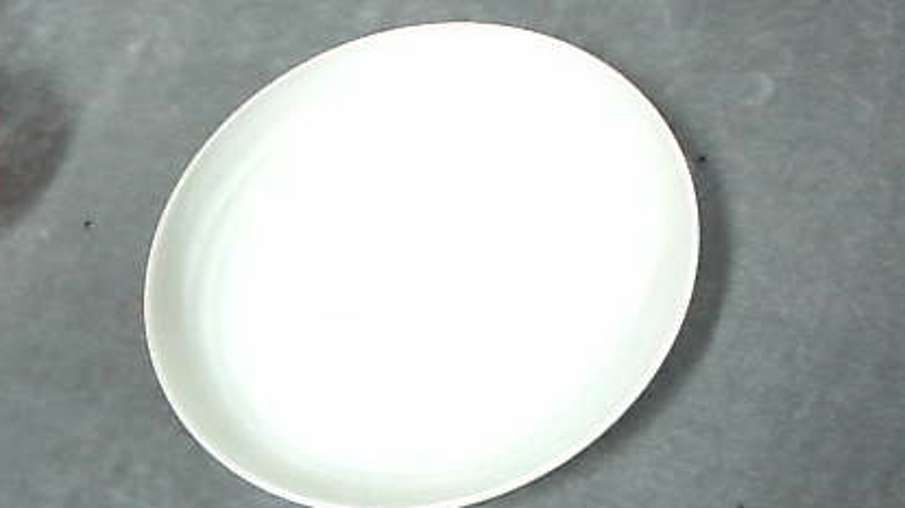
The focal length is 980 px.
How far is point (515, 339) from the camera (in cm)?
34.8
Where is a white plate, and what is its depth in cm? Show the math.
Location: (424, 262)
Edge pixels: (149, 269), (694, 269)
Apparent size = 694 - 149 = 545 px
Real size ≈ 20.0 cm
Distance = focal length · real size / apparent size = 980 · 20.0 / 545 = 36.0 cm
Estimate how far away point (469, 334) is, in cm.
35.5
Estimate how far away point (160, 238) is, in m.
0.392
